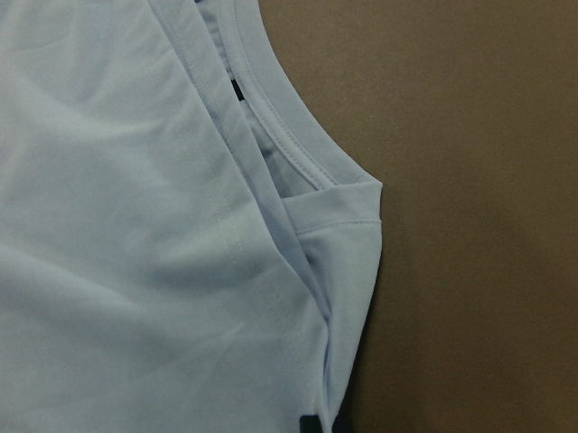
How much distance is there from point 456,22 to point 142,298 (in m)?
0.206

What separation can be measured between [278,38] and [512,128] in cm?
12.9

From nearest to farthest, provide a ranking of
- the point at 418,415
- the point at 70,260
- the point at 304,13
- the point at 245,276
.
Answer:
the point at 418,415 < the point at 245,276 < the point at 70,260 < the point at 304,13

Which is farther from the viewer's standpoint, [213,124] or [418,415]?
[213,124]

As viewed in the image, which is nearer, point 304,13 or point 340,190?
point 340,190

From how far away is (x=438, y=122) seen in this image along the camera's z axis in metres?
0.195

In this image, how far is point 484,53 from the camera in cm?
20.3

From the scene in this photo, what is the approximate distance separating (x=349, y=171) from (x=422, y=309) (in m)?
0.068

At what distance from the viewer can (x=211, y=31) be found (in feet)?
0.795

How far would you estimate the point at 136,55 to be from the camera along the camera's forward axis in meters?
0.245

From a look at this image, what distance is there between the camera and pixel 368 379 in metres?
0.162

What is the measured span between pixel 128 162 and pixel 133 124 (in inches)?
0.92

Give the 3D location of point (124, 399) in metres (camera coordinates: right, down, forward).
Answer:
(-0.071, 0.078, 0.177)

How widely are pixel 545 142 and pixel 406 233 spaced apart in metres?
0.073

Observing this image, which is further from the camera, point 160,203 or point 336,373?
point 160,203

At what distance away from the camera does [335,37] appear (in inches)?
8.81

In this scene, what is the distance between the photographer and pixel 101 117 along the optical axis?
23.3 centimetres

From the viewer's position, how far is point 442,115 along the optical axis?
19.5 cm

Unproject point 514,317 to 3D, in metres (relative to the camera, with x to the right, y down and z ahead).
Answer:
(0.086, 0.039, 0.160)

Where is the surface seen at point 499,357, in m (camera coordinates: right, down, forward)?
(0.078, 0.053, 0.156)

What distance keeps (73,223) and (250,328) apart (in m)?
0.110

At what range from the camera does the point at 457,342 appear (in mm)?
160

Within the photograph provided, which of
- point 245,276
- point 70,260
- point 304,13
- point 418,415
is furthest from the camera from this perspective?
point 304,13
